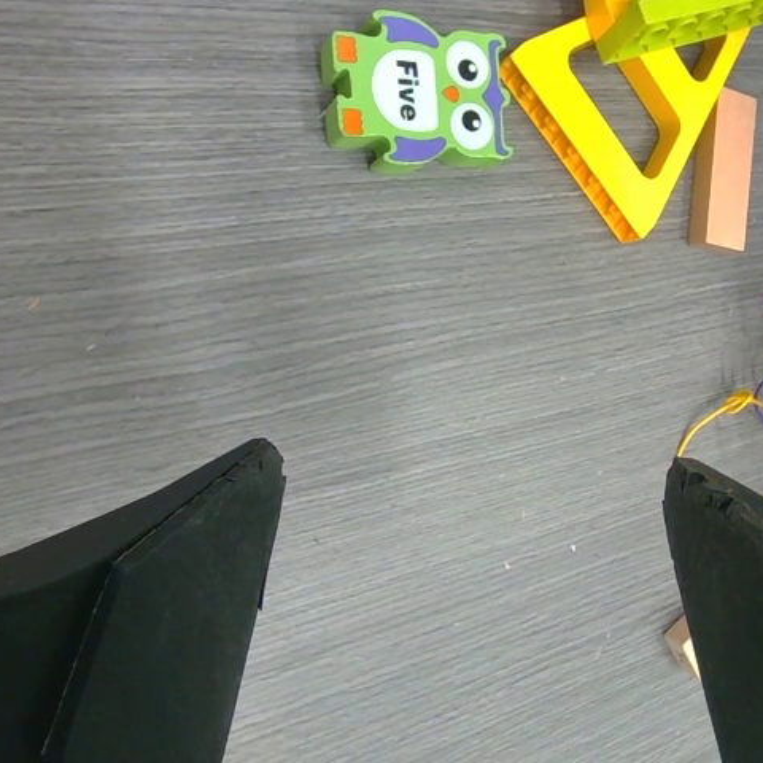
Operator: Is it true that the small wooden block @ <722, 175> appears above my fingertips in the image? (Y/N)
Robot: Y
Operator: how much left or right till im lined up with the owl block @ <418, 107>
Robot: 0.8 inches left
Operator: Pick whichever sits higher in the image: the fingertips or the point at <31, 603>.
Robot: the fingertips
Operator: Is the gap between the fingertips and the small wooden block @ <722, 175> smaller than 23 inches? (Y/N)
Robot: Y
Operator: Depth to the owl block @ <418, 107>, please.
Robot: roughly 10.0 inches
